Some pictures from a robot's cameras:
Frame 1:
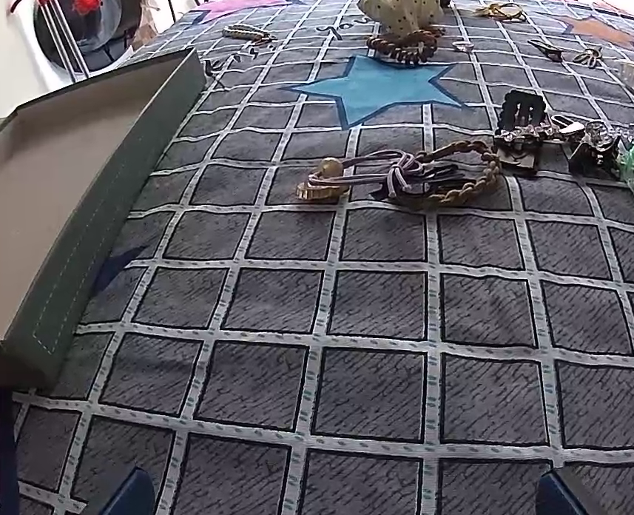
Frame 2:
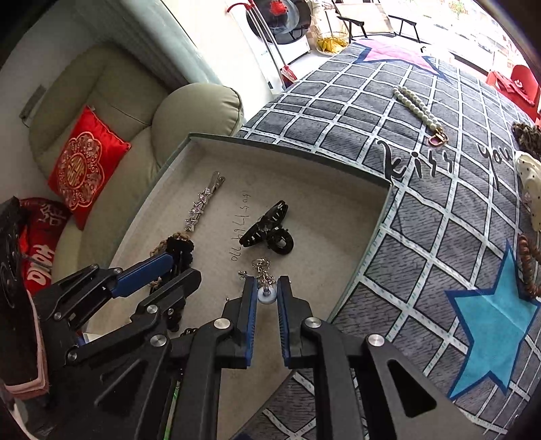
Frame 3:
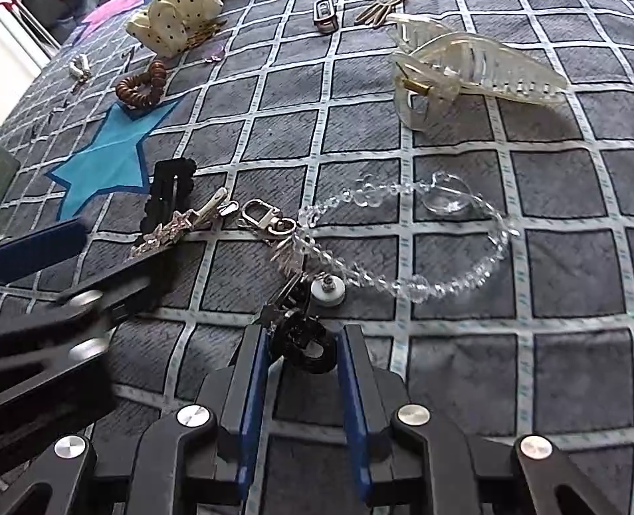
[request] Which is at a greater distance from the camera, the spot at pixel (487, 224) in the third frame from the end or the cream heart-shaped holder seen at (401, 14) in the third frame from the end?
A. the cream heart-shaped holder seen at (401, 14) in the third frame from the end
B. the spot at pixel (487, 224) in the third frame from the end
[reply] A
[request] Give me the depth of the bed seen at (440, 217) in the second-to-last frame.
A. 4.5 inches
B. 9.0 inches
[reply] A
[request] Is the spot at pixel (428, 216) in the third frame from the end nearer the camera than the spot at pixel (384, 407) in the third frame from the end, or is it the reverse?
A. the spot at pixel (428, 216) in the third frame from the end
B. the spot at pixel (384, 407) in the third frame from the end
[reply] B
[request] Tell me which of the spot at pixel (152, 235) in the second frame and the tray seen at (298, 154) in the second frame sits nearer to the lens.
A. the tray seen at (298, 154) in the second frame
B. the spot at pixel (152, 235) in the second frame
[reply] A
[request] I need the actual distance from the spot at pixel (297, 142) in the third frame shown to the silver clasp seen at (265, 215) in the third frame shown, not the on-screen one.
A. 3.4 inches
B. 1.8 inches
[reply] B
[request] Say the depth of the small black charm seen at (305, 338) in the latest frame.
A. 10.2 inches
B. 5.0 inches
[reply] B
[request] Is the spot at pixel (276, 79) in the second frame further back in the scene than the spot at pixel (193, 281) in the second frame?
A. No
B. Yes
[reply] B
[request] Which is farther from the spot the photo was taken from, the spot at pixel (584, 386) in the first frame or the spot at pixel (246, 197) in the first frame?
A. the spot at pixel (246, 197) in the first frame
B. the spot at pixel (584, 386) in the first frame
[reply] A
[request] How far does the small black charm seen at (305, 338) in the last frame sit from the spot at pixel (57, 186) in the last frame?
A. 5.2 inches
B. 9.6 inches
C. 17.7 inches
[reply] B
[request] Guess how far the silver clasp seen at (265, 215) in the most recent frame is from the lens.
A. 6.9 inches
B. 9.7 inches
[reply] A
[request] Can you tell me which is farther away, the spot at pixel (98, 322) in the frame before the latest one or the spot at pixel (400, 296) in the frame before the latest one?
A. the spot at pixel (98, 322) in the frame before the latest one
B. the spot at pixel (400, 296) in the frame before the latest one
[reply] A
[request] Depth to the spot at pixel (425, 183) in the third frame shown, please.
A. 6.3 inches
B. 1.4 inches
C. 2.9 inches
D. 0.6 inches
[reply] A
